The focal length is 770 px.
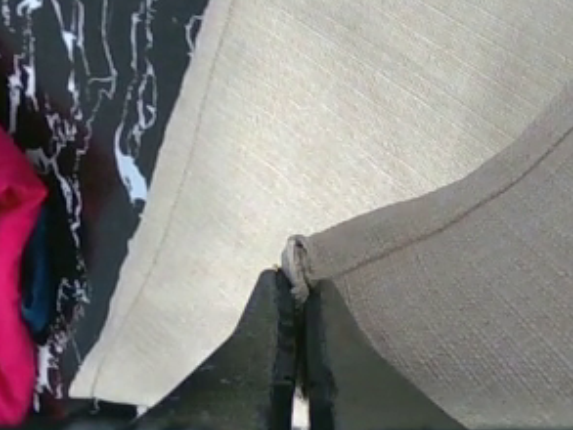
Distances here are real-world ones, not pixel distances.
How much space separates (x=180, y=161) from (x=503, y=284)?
0.518 feet

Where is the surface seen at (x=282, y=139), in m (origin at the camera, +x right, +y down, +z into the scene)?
(-0.001, -0.026, 0.261)

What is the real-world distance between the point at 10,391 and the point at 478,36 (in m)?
0.341

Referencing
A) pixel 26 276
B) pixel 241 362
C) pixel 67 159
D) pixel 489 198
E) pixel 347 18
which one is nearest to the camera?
pixel 241 362

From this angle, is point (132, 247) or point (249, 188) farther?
point (132, 247)

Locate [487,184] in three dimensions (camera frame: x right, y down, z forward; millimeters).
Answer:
(53, -8, 200)

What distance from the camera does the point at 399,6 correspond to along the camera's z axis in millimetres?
218

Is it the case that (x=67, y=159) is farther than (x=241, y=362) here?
Yes

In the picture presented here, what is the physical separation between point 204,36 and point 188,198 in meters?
0.064

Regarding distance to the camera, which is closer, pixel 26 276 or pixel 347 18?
pixel 347 18

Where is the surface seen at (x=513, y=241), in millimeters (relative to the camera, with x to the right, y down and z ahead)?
(55, 6, 184)

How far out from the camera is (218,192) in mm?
290

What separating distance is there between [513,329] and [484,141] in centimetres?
5.8

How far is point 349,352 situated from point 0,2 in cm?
33.8

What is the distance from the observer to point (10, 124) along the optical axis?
0.396 m

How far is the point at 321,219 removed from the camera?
25.7cm

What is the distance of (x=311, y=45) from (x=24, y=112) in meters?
0.197

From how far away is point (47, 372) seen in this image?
1.391 ft

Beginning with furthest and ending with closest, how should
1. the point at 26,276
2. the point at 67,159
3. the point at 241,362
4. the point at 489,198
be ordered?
the point at 26,276
the point at 67,159
the point at 489,198
the point at 241,362

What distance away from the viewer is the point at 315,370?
3.81 inches

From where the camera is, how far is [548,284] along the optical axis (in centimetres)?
17.7

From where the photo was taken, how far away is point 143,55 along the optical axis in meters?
0.309

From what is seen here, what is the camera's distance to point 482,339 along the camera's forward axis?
171 mm
